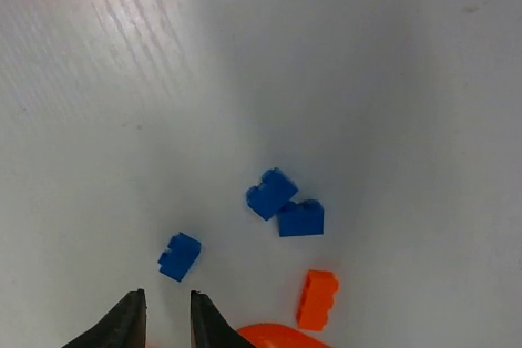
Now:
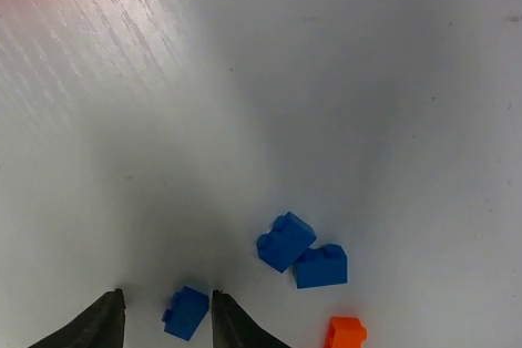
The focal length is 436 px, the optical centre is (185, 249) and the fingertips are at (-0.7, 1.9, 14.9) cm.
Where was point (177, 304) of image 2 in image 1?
[172, 247]
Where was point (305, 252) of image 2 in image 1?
[287, 203]
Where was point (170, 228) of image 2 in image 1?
[172, 175]
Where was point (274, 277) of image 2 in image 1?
[260, 224]
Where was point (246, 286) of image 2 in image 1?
[236, 232]
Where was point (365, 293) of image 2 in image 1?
[338, 244]
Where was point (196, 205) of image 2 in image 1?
[197, 155]
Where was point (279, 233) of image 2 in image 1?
[266, 185]
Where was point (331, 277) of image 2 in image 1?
[310, 228]
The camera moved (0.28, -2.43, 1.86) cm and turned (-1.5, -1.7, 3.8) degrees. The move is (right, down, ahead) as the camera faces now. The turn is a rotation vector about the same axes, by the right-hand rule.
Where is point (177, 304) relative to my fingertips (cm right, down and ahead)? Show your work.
Same point in image 1: (172, 247)
Lens distortion: small
With the camera's turn undone = (172, 247) rotated by (1.5, 1.7, -3.8) degrees = (184, 236)
Shift in y = 236 − 304 = -68 px
Pixels from centre = 236 − 249 = -13 px
Depth = (focal length × move down − pixels from centre × move ahead) ÷ shift = (436 × (-2.43) − (-13) × 1.86) ÷ (-68) = (-1059.48 − (-24.18)) ÷ (-68) = -1035.3 ÷ (-68) = 15.2 cm
Right of the camera = (x − centre x) × depth ÷ focal length = (177 − 185) × 15.2 ÷ 436 = -0.3 cm
Down from the camera = (y − centre y) × depth ÷ focal length = (304 − 249) × 15.2 ÷ 436 = 1.9 cm
Offset = (right, down, depth) − fingertips = (-0.3, 1.9, 15.2) − (-0.7, 1.9, 14.9) = (0.4, 0.0, 0.3) cm
Between the fingers? yes
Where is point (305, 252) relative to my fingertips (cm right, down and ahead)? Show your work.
Same point in image 1: (287, 203)
Lens distortion: small
With the camera's turn undone = (287, 203) rotated by (1.5, 1.7, -3.8) degrees = (297, 184)
Shift in y = 184 − 252 = -68 px
Pixels from centre = 184 − 249 = -65 px
Depth = (focal length × move down − pixels from centre × move ahead) ÷ shift = (436 × (-2.43) − (-65) × 1.86) ÷ (-68) = (-1059.48 − (-120.9)) ÷ (-68) = -938.58 ÷ (-68) = 13.8 cm
Right of the camera = (x − centre x) × depth ÷ focal length = (305 − 185) × 13.8 ÷ 436 = 3.8 cm
Down from the camera = (y − centre y) × depth ÷ focal length = (252 − 249) × 13.8 ÷ 436 = 0.1 cm
Offset = (right, down, depth) − fingertips = (3.8, 0.1, 13.8) − (-0.7, 1.9, 14.9) = (4.5, -1.8, -1.1) cm
Between the fingers? no
